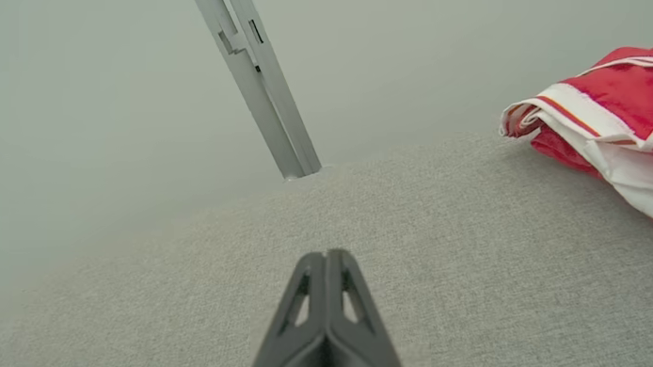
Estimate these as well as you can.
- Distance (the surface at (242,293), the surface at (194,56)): 51.8 centimeters
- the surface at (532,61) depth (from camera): 71.9 centimeters
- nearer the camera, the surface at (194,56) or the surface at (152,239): The surface at (152,239)
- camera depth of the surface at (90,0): 71.2 centimeters
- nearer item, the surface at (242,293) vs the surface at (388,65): The surface at (242,293)
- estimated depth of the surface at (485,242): 29.4 centimeters
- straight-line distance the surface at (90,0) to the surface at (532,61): 67.2 centimeters
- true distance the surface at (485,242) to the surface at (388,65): 48.8 centimeters
